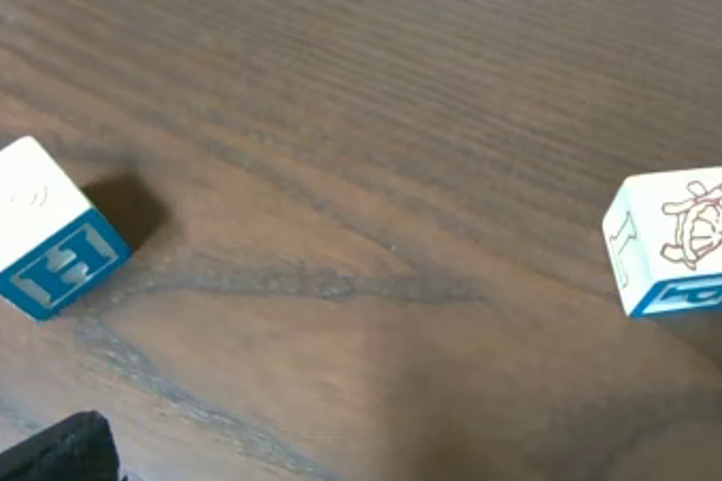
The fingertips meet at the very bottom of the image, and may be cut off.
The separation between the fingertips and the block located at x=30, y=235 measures 12.7 cm.
